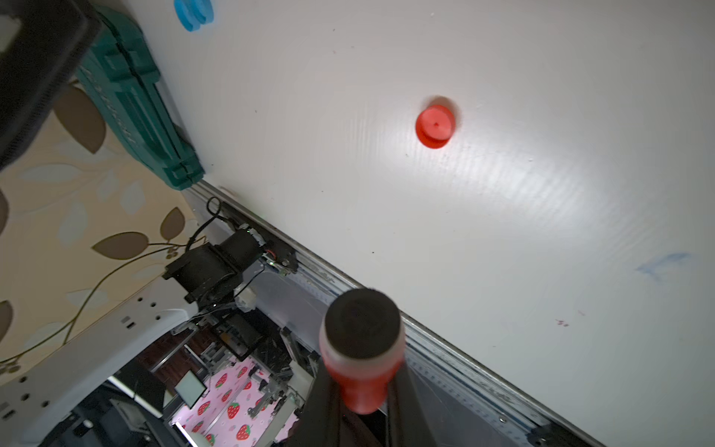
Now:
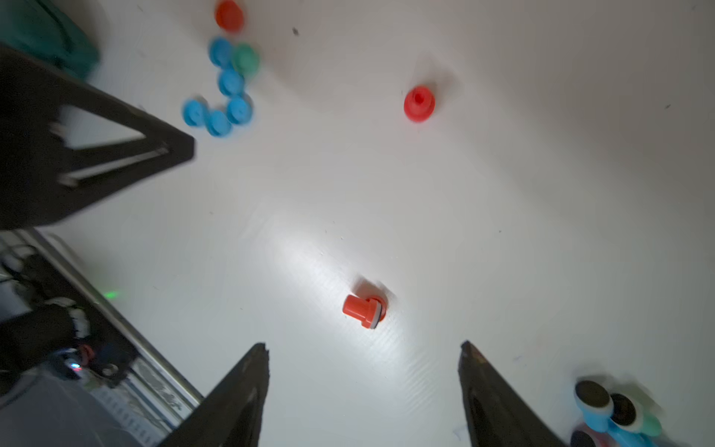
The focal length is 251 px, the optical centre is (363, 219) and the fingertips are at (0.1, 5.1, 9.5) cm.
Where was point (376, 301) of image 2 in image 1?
[440, 112]
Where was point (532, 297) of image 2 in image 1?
out of view
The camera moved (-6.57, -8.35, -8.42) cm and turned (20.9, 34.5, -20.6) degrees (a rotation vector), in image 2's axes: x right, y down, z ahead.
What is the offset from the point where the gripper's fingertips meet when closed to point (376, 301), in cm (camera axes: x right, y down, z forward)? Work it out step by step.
Same point in image 1: (440, 112)
Lens distortion: small, but non-square pixels can throw off triangulation
Depth ≈ 26.0 cm
Right of the camera ≈ 1.4 cm
Down from the camera ≈ 8.0 cm
From the fingertips = (right, down, depth) − fingertips = (1.4, 8.0, 26.0) − (0.1, 5.1, 9.5) = (1.3, 2.9, 16.5) cm
Would closing now pinch that exact spot? no
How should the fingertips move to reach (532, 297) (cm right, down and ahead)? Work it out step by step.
Same point in image 1: out of view, so can't triangulate
Depth ≈ 23.9 cm
Right of the camera ≈ 16.1 cm
Down from the camera ≈ 7.0 cm
From the fingertips = (right, down, depth) − fingertips = (16.1, 7.0, 23.9) − (0.1, 5.1, 9.5) = (16.0, 1.9, 14.4) cm
Would closing now pinch that exact spot? no
